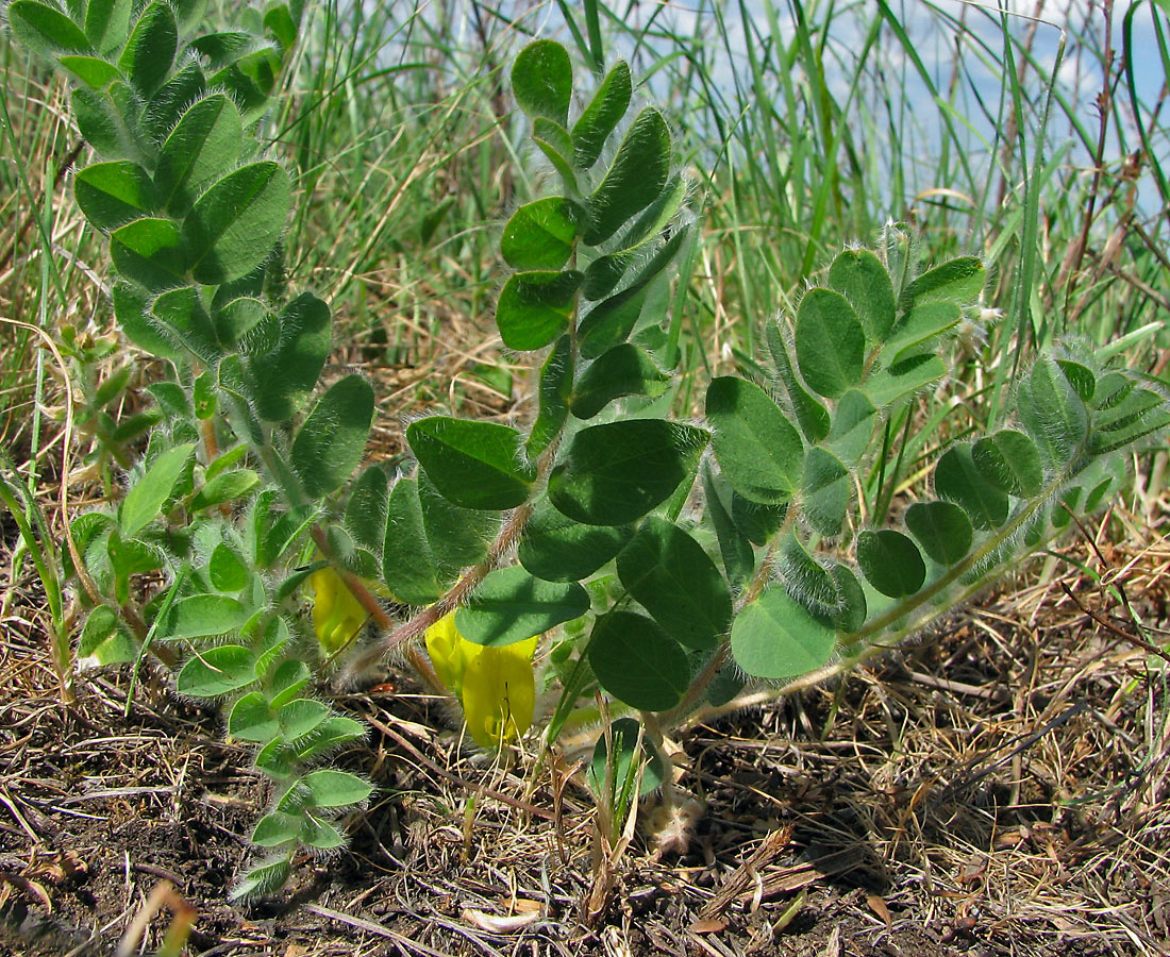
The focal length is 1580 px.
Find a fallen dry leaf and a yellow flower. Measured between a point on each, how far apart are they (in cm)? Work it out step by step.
Fallen dry leaf: pixel (500, 922), depth ≈ 20.8 cm
Yellow flower: pixel (486, 682), depth ≈ 22.4 cm
Gap across the image ≈ 2.9 cm
Depth gap = 22.4 - 20.8 = 1.6 cm
Distance = √(gap across the image² + depth gap²) = √(2.9² + 1.6²) = 3.3 cm
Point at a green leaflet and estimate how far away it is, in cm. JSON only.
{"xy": [623, 469], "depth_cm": 18.8}
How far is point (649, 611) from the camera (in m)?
0.206
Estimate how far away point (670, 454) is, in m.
0.185
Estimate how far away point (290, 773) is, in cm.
20.5
